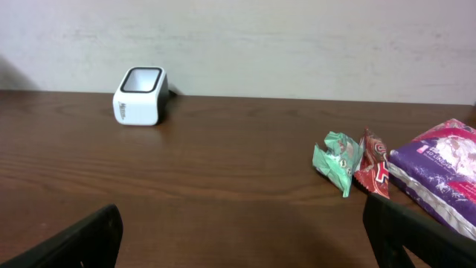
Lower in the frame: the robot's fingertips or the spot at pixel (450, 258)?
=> the spot at pixel (450, 258)
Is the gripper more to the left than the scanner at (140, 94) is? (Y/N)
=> N
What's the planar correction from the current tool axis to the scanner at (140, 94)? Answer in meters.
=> 0.188 m left and 0.056 m down
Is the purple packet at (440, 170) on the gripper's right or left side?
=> right
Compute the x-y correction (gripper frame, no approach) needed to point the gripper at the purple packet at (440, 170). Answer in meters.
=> 0.243 m right and 0.088 m down
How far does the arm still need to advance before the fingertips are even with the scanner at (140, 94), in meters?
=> 0.383 m
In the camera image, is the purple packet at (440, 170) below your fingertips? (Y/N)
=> N
